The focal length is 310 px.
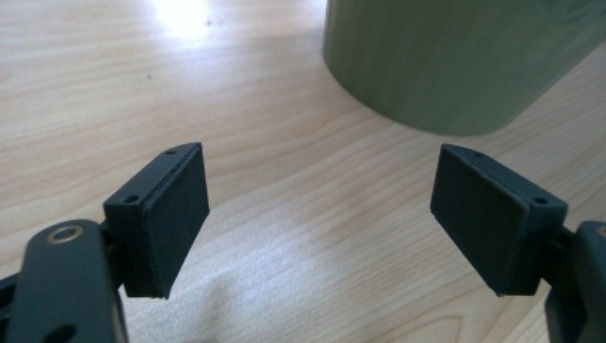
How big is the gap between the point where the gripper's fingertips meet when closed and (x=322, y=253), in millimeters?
59

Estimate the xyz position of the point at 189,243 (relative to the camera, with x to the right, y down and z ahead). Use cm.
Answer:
(-3.4, 2.2, 9.4)

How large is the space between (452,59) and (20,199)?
0.222 metres

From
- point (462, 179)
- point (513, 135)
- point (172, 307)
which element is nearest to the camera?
point (462, 179)

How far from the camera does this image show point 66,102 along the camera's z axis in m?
0.181

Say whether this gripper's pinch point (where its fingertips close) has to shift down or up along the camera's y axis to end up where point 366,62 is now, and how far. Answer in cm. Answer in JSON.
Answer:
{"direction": "up", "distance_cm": 6.3}

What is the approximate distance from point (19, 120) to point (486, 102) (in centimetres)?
26.5

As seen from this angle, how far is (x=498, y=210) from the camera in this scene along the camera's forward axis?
0.261 ft

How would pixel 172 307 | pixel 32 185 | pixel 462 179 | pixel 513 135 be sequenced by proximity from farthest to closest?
pixel 513 135
pixel 32 185
pixel 172 307
pixel 462 179

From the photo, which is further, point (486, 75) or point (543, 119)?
point (543, 119)

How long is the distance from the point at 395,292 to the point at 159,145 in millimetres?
143

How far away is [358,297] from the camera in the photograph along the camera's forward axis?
137mm

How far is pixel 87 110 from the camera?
0.179 meters

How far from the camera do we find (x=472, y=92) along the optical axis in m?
0.176

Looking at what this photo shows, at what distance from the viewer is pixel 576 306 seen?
6.4 centimetres

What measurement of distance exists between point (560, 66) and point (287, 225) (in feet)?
0.568

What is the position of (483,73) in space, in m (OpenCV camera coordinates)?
(0.097, -0.053, 0.166)

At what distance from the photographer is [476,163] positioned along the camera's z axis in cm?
9.1

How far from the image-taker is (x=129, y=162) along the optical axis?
162mm

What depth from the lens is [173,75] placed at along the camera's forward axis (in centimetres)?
20.7

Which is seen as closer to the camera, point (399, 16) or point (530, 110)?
point (399, 16)

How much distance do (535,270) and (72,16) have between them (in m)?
0.313

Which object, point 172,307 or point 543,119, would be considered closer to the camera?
point 172,307

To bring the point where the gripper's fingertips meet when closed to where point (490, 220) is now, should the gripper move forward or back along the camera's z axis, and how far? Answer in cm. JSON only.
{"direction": "back", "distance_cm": 2.6}

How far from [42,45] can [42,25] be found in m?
0.025

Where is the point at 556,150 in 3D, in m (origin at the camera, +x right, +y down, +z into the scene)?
(0.176, -0.014, 0.213)

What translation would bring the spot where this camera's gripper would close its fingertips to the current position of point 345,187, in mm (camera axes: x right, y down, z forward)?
(19, 14, 63)
